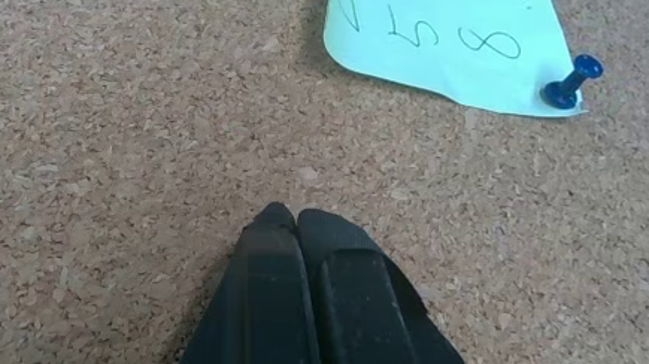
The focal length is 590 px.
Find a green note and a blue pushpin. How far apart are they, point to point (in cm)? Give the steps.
Green note: at (475, 41), depth ~ 15.4 cm
Blue pushpin: at (557, 94), depth ~ 14.3 cm
Difference in the image plane ~ 2.2 cm
Depth difference = 15.4 - 14.3 = 1.1 cm
Total distance = sqrt(difference in the image plane**2 + depth difference**2) = sqrt(2.2**2 + 1.1**2) = 2.5 cm
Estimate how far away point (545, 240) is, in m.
0.121
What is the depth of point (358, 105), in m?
0.132
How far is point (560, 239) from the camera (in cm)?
12.2
